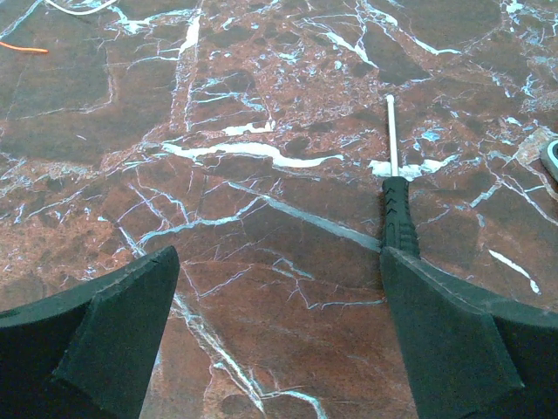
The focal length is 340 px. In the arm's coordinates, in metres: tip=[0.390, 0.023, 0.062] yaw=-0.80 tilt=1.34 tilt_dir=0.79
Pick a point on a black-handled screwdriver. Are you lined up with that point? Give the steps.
Black-handled screwdriver: at (399, 233)
Where the gripper would land, going straight down: (277, 285)
Offset right in the image: about 0.068 m
Offset up in the image: about 0.023 m
Image right, in the arm's axes = (cos(yaw), sin(yaw)) = (cos(-0.80), sin(-0.80)) = (0.697, -0.717)
Image up, in the arm's axes = (-sin(yaw), cos(yaw)) = (0.717, 0.697)
Move = offset right * image right + offset up * image up = 0.068 * (0.697, -0.717) + 0.023 * (0.717, 0.697) = (0.064, -0.033) m
Target = tip + move = (0.390, 0.023) + (0.064, -0.033) = (0.454, -0.010) m
Distance to move = sqrt(0.064^2 + (-0.033)^2) = 0.072 m
Lined up (within 0.02 m)? 0.072 >= 0.02, so no
